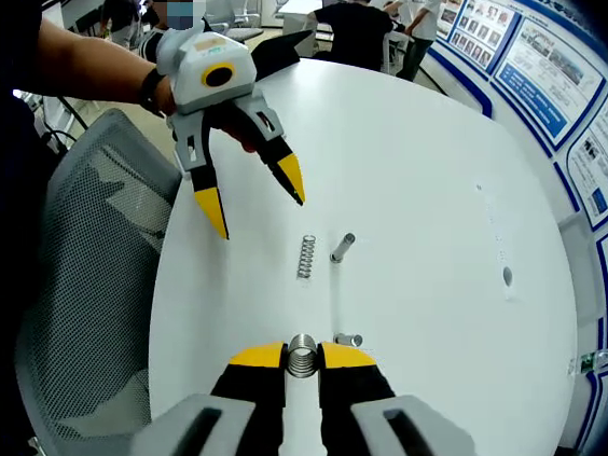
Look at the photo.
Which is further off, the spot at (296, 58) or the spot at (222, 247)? The spot at (296, 58).
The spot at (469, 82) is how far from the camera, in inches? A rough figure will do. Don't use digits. Seventy-one inches.
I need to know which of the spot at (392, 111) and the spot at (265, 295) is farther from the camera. The spot at (392, 111).
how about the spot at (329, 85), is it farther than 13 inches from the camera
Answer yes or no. Yes.
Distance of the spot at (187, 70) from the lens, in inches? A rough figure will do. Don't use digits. Five inches.
